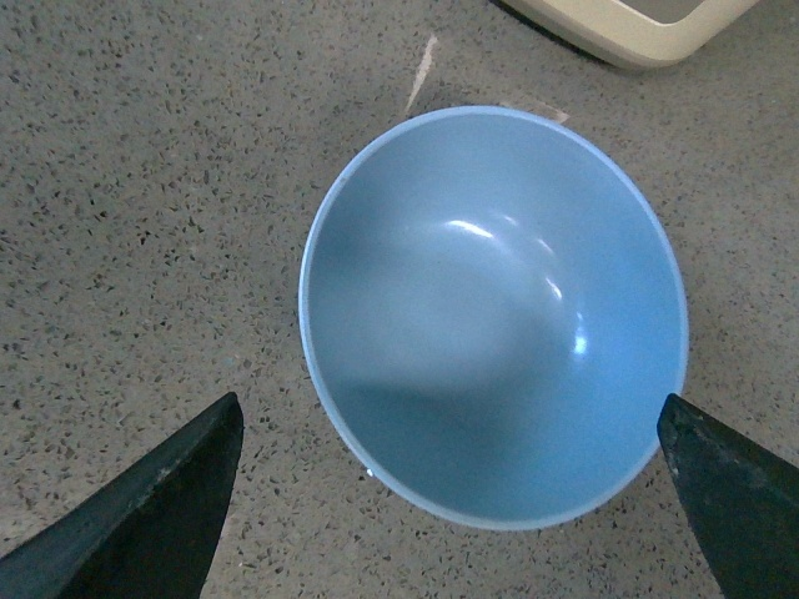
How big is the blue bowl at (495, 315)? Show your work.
Physical size ≈ 12.9 cm
Edges: (493, 107), (493, 528)
Apparent size = 528 - 107 = 421 px
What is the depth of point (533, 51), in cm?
25.2
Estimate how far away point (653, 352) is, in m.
0.178
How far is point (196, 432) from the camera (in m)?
0.085
